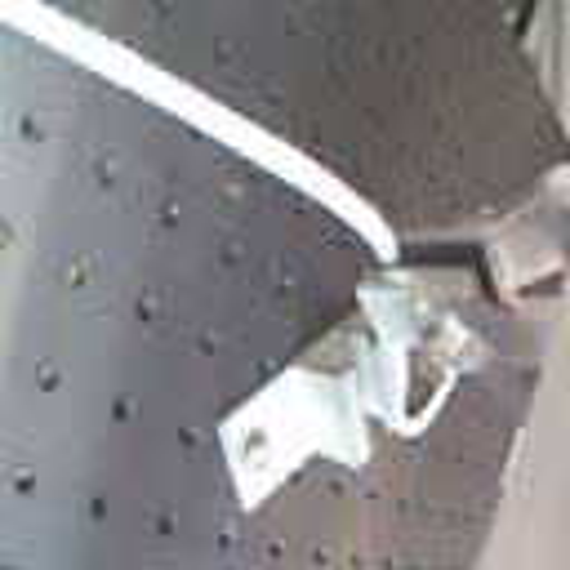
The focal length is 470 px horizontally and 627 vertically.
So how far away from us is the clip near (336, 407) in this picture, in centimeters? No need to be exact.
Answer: 16 centimeters
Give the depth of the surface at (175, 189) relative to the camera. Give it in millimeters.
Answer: 146 millimeters
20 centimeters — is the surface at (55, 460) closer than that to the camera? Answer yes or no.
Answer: yes
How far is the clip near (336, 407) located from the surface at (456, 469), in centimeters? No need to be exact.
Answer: 12 centimeters
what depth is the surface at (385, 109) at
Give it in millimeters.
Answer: 207 millimeters
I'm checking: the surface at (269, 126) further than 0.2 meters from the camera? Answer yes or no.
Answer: no
